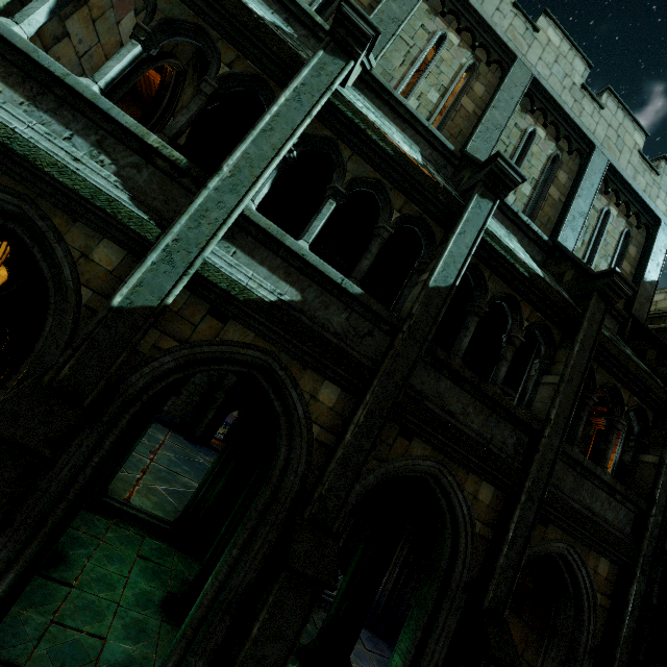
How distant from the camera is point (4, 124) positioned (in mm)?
3453

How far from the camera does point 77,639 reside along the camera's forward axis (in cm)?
478

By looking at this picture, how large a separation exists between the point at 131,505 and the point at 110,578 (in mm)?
2586

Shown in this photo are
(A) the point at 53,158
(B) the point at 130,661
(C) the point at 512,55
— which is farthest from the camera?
(C) the point at 512,55

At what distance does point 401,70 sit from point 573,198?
533 centimetres

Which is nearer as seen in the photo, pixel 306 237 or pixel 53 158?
pixel 53 158

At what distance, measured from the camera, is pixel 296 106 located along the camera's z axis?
4609 millimetres

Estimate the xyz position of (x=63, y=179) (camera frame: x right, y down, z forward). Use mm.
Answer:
(-2911, -1655, 3590)

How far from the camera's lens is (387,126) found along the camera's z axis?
6.08m

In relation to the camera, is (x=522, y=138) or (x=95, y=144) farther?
(x=522, y=138)

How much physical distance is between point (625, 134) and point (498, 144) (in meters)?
4.83

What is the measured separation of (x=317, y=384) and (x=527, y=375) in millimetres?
4548

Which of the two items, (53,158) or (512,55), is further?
(512,55)

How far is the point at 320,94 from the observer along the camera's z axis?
4754 millimetres

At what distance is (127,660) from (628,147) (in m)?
16.1

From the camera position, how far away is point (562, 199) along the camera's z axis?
876 cm

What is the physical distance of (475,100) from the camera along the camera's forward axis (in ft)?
26.2

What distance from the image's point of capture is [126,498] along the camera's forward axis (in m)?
8.86

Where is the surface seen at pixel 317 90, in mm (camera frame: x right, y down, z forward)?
(-230, -3463, 4746)

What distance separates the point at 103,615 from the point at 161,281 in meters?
5.60

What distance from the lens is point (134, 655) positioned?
501 centimetres

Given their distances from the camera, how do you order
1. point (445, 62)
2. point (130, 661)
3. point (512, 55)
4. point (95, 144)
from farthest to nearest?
point (512, 55) > point (445, 62) > point (130, 661) > point (95, 144)

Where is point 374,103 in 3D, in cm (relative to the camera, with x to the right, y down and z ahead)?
(85, -477, 692)
